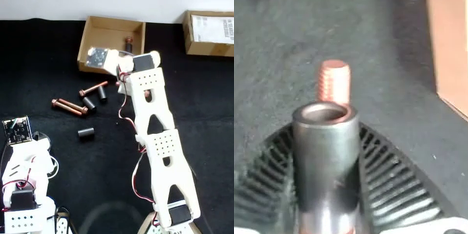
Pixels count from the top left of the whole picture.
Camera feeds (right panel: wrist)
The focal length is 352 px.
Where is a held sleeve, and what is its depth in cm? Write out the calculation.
Pixel: (325, 178)
Edges: (294, 172), (358, 170)
Size in pixels = √((358 - 294)² + (172 - 170)²) = 64 px
Physical size ≈ 1.9 cm
Depth = focal length × physical size / size in pixels = 352 × 1.9 / 64 = 10.4 cm
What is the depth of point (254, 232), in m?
0.078
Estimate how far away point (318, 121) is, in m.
0.098
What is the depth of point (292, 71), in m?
0.196
